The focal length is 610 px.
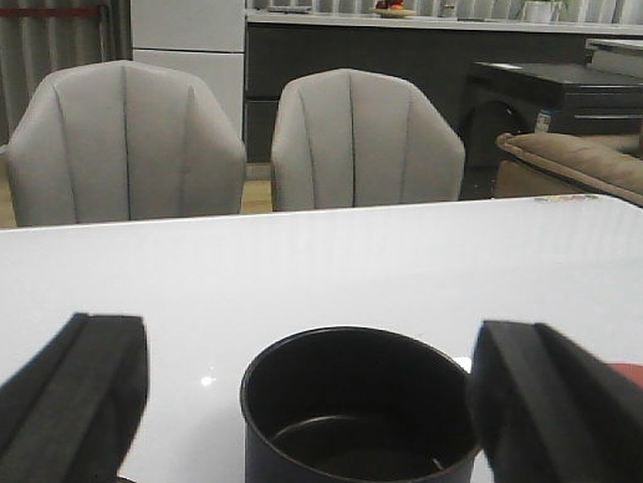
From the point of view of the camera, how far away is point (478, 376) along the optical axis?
0.11 m

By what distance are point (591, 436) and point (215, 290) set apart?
0.67m

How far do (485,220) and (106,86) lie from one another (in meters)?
0.83

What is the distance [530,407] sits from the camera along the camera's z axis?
0.09 metres

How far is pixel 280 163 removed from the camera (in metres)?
1.29

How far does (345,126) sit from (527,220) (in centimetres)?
55.7

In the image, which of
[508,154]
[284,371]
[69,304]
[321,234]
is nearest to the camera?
[284,371]

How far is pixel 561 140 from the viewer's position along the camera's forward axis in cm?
179.3

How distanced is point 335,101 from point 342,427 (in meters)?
1.03

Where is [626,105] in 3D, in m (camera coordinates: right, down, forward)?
(0.972, -0.436, 1.972)

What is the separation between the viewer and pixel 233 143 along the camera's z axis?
1.28 meters

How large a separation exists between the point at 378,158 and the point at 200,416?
40.24 inches

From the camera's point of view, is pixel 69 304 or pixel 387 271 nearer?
pixel 69 304

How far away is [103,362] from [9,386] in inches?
0.49

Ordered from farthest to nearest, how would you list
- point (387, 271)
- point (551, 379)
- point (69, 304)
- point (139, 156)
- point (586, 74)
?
point (586, 74) → point (139, 156) → point (387, 271) → point (69, 304) → point (551, 379)

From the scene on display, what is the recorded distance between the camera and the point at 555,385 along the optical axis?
9.2cm

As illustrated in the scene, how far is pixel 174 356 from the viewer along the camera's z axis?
0.60m

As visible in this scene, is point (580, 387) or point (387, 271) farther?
point (387, 271)

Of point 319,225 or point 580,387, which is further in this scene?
point 319,225

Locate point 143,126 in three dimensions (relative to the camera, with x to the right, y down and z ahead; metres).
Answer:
(-0.385, -0.249, 1.304)

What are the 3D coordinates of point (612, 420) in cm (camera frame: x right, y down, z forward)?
(3.7, 2.3, 8.1)

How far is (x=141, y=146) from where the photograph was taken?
1309mm

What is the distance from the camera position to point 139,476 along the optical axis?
0.46 meters
